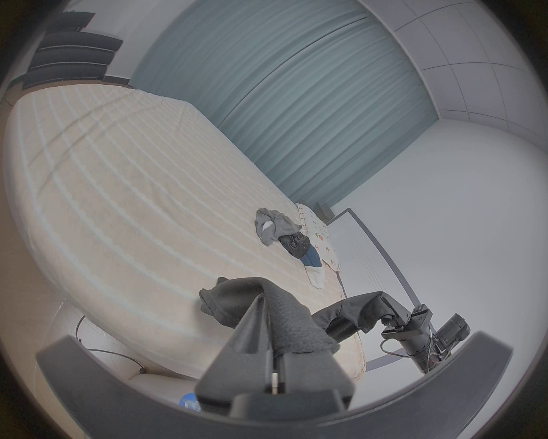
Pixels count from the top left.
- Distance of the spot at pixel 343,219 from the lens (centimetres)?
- 155.8 cm
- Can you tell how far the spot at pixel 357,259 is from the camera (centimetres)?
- 110.9 cm
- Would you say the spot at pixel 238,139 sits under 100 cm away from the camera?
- no
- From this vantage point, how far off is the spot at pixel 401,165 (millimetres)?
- 1361 mm
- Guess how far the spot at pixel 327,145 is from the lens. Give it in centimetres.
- 154.0 cm
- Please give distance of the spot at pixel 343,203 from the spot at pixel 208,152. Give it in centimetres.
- 165.5 cm
